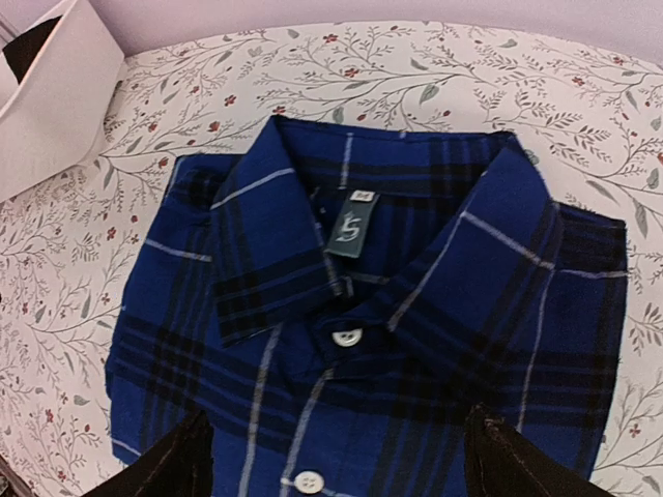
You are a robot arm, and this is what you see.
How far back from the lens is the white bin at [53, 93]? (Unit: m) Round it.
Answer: 0.31 meters.
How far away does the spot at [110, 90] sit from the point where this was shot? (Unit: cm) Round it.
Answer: 43 centimeters.
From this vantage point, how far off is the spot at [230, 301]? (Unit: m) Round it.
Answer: 0.16 meters.
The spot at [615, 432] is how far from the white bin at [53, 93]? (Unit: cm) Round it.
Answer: 67 centimeters.
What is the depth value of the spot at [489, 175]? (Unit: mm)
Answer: 152 millimeters.
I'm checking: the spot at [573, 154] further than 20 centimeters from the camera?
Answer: Yes.
